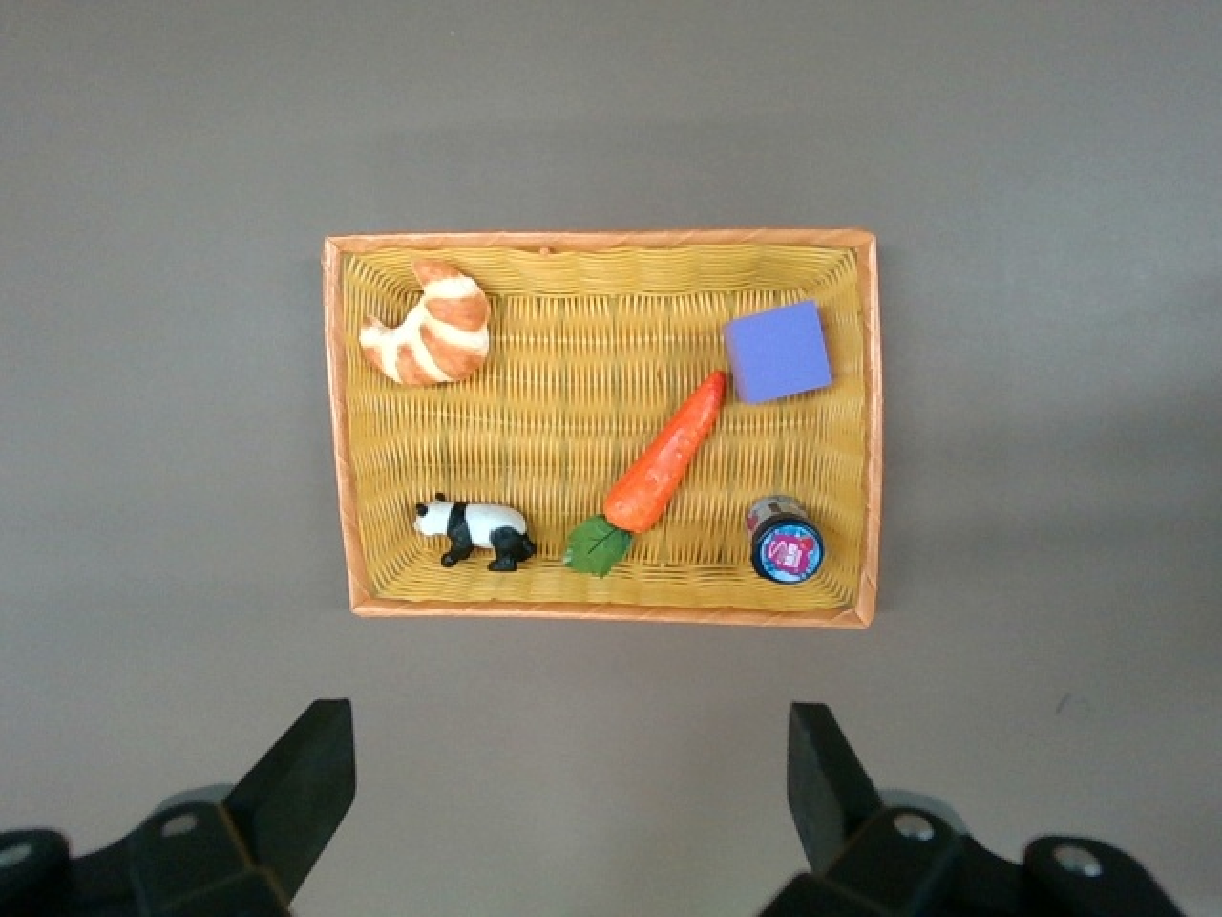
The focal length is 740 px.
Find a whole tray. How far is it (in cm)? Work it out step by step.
Location: (871, 419)
Opposite edges: (333, 427), (883, 427)
Size in the image = 883 - 333 = 550 px
True size ≈ 40.0 cm
Distance = focal length · true size / size in the image = 740 · 40.0 / 550 = 53.8 cm
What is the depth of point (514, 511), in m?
0.593
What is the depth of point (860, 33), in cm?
54.9
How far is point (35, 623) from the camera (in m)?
0.649
